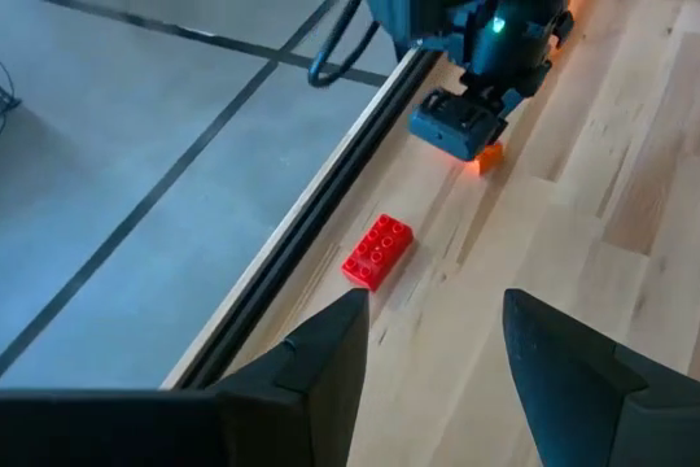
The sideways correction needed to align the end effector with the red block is 34 millimetres to the left.
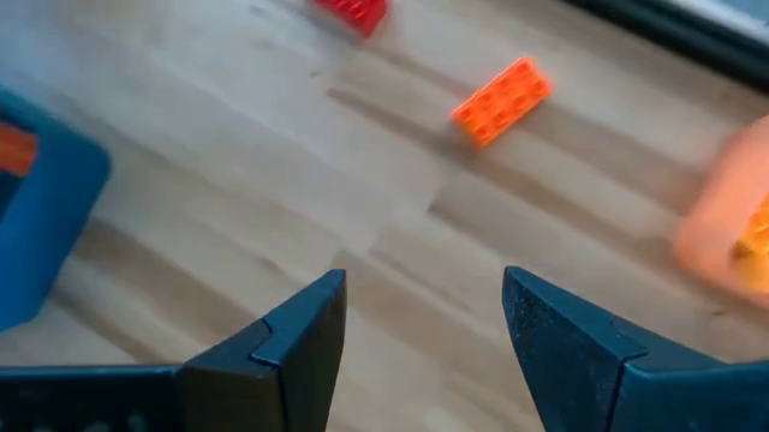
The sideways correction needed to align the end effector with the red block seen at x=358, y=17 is 36 millimetres to the left.
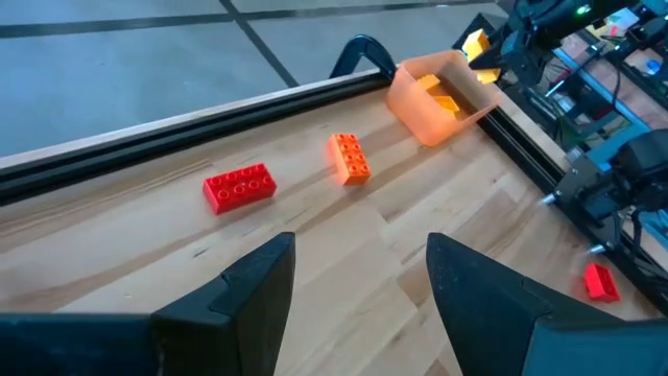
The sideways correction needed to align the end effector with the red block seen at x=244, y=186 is 100 millimetres to the left.
